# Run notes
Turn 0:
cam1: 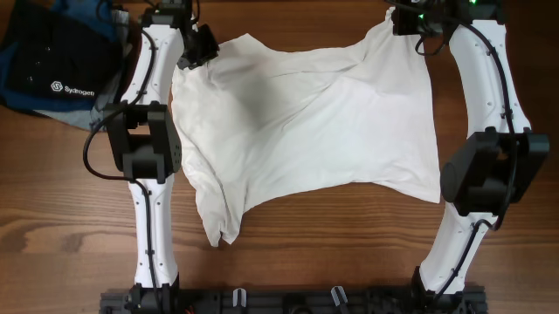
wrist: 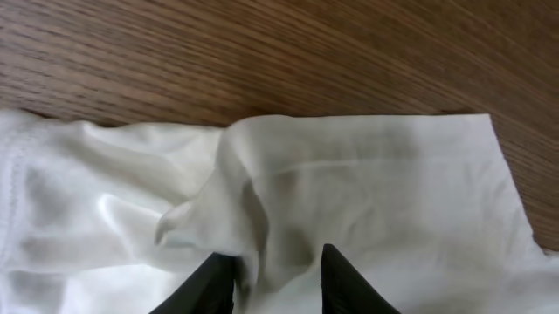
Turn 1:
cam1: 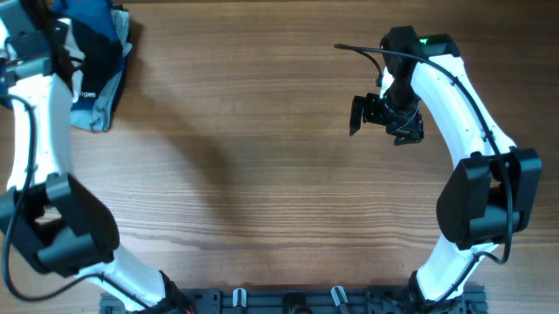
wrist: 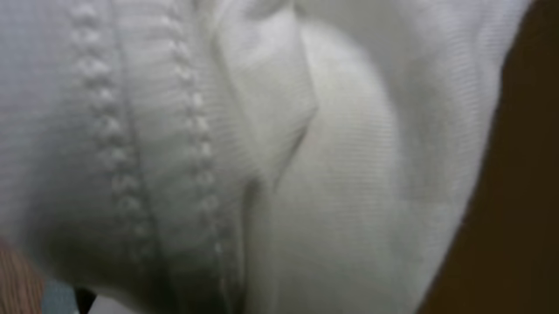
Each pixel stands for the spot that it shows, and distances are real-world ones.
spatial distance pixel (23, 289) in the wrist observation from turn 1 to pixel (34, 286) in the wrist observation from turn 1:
0.8 cm.
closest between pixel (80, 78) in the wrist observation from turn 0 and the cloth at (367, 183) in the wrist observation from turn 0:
Pixel (80, 78) in the wrist observation from turn 0.
